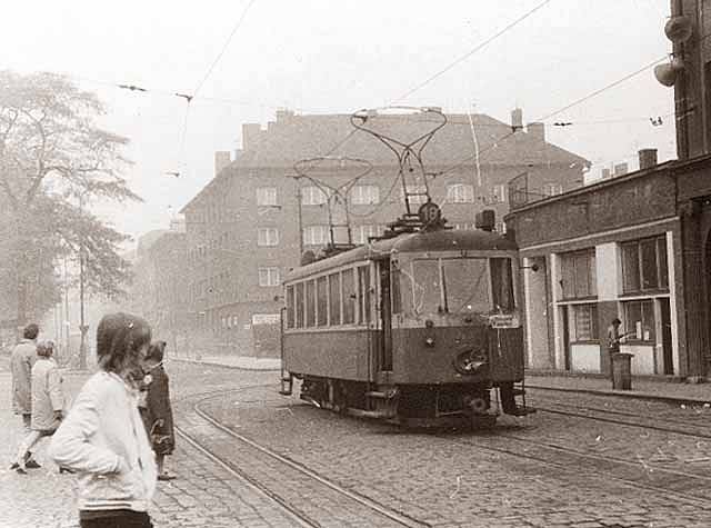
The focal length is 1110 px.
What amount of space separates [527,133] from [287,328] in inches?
2101

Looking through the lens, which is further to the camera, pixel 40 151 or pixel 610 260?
pixel 40 151

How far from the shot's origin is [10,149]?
42.3 metres

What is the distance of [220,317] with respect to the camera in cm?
7856

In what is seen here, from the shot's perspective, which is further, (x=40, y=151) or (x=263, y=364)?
(x=263, y=364)

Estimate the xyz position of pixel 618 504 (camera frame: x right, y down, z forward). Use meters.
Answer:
(2.04, 1.86, 8.59)

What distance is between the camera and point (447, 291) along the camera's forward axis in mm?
15406

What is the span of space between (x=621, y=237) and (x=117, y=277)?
24157 millimetres

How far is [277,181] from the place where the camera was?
72.7m

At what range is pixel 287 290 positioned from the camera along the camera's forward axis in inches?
889

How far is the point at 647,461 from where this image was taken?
11.2m

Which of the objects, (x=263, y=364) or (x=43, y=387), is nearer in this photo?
(x=43, y=387)

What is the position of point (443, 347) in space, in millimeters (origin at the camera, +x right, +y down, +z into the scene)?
(1214, 1145, 15195)

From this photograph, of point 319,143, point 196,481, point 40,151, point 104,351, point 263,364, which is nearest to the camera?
point 104,351

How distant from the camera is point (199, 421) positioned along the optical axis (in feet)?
63.7

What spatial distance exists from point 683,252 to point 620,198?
10.7ft

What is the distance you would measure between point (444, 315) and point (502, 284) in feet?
3.26

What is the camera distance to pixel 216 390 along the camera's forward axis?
30.1 metres

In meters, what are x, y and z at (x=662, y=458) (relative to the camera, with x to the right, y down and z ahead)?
(3.18, 2.01, 11.45)

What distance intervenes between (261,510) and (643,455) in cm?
476

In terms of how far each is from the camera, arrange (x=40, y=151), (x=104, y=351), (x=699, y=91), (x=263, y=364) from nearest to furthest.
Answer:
(x=104, y=351) → (x=699, y=91) → (x=40, y=151) → (x=263, y=364)

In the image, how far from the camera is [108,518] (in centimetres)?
428

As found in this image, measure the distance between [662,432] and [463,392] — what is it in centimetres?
284
